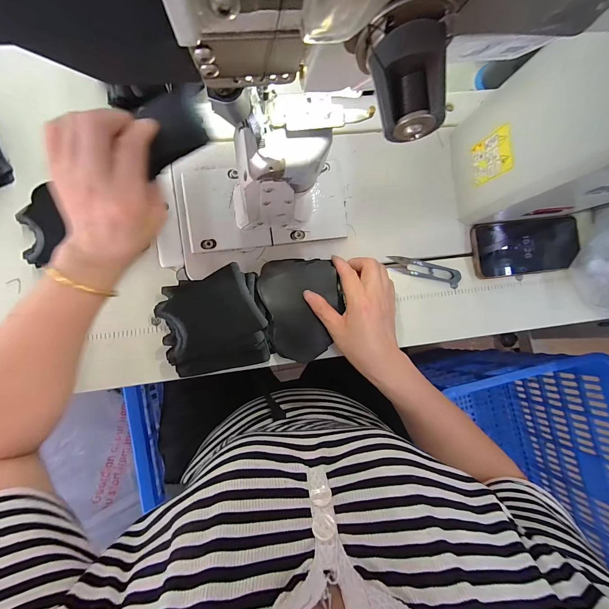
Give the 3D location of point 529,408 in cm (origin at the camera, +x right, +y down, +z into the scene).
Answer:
(64.0, 29.5, 84.9)

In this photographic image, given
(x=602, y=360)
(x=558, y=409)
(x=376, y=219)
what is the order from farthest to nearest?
(x=558, y=409) > (x=602, y=360) > (x=376, y=219)

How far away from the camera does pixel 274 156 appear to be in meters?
0.215

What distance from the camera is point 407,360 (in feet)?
1.144

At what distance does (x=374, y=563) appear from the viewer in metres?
0.182

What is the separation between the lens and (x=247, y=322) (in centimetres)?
36.0

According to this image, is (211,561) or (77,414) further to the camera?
(77,414)

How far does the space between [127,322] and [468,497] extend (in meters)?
0.392

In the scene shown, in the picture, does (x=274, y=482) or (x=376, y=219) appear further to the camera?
(x=376, y=219)

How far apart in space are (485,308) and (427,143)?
24.0 cm

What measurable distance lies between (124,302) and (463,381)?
66.3 centimetres

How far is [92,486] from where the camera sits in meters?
0.614

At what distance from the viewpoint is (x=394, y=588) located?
171 millimetres

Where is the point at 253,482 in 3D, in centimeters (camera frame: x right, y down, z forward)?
(-3.8, 13.3, 22.2)

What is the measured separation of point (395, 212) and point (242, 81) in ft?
1.039

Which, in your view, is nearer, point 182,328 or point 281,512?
point 281,512

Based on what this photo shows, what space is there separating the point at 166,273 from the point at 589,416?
0.938 metres

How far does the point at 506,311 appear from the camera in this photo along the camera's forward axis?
0.425m

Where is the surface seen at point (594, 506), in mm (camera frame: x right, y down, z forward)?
(707, 493, 728)

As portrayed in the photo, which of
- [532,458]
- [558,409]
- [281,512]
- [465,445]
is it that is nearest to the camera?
[281,512]

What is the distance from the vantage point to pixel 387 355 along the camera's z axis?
0.332 metres

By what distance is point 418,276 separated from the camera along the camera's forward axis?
16.01 inches

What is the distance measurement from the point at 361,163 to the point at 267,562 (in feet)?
1.359
